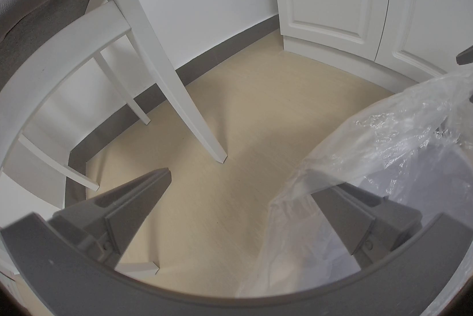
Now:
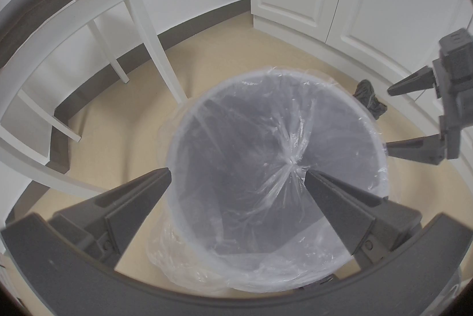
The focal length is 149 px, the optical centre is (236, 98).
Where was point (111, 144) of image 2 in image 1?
hidden
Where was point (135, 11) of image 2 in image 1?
[143, 48]
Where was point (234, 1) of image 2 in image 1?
[258, 22]
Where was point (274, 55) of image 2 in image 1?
[316, 82]
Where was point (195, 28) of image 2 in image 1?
[220, 56]
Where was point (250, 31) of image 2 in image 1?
[281, 55]
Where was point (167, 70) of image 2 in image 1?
[197, 124]
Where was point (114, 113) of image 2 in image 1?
[135, 162]
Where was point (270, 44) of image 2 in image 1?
[308, 67]
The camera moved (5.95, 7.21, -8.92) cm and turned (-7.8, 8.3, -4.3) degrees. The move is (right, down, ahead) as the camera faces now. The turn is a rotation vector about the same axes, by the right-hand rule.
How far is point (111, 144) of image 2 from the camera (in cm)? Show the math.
In image 1: hidden, so can't triangulate
Estimated depth ≈ 39.7 cm
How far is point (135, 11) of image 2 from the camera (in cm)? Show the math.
In image 1: (143, 48)
Lens distortion: too large to triangulate
Estimated depth ≈ 21.4 cm
